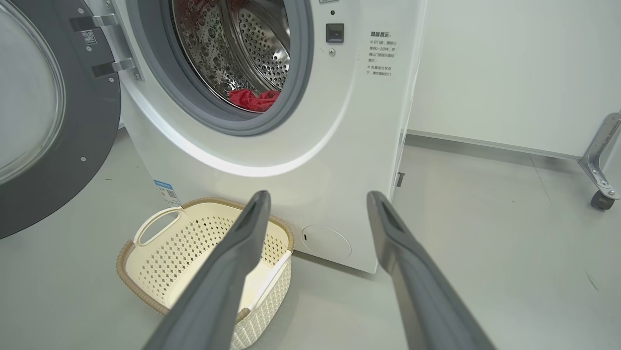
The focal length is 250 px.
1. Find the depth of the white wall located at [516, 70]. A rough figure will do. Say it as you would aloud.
seventy centimetres
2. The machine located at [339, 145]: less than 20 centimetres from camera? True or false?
false
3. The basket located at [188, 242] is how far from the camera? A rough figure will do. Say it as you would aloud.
fifty-two centimetres
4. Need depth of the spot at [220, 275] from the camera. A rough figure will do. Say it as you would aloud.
seven centimetres
